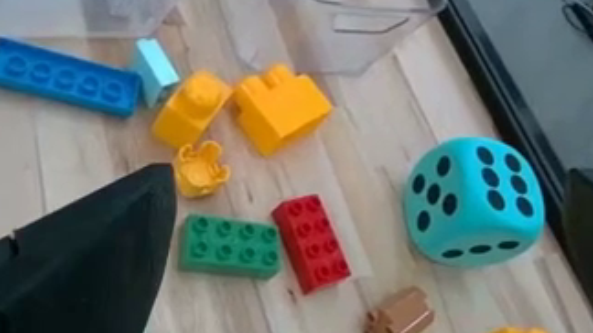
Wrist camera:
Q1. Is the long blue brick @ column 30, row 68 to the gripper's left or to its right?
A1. left

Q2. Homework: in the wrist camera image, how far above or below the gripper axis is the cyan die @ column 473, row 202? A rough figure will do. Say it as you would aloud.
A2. down by eighteen centimetres

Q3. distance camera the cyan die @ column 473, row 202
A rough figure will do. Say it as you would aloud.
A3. forty-four centimetres

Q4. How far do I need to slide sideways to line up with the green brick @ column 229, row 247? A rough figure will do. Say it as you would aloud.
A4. left by seven centimetres

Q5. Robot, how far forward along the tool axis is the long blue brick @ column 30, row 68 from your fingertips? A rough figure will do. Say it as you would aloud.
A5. twenty-eight centimetres

